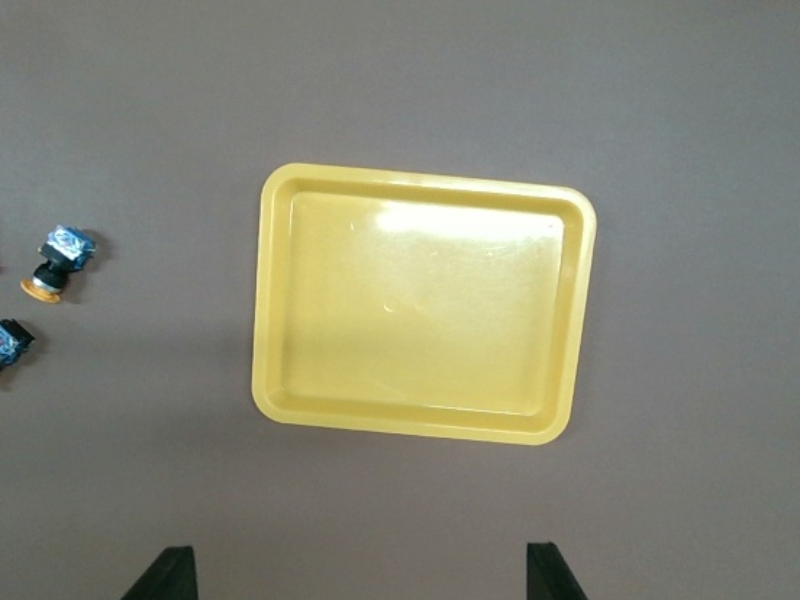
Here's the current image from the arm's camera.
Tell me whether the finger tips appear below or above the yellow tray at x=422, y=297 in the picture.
below
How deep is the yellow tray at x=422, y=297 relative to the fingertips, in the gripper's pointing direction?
44.1 centimeters
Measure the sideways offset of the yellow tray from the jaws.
4.0 centimeters to the right
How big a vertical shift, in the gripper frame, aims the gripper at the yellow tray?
6.4 centimeters up
